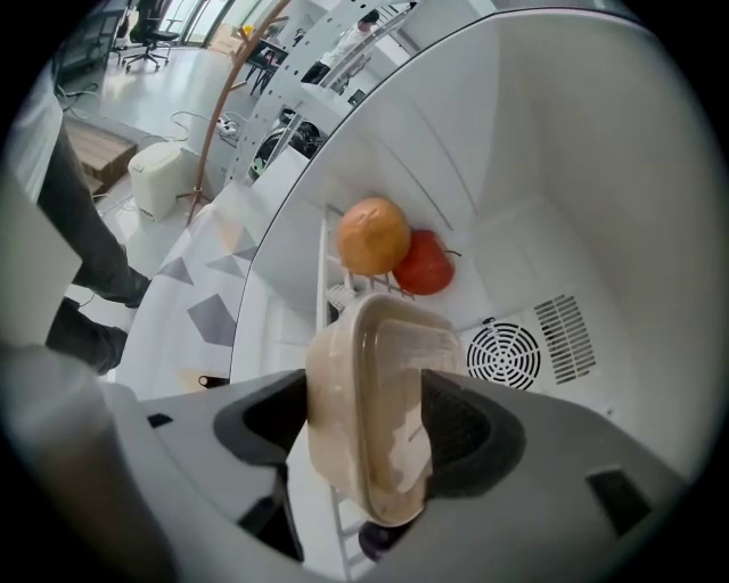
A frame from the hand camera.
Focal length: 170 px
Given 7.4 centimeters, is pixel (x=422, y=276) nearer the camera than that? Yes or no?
no

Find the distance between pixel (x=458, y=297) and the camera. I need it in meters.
about 0.205 meters

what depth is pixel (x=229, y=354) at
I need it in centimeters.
about 21.8 centimeters

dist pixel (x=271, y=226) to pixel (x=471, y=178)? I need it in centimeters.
about 24.0 centimeters

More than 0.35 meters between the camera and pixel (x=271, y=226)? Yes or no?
no

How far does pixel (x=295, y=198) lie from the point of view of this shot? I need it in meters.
about 0.166 meters

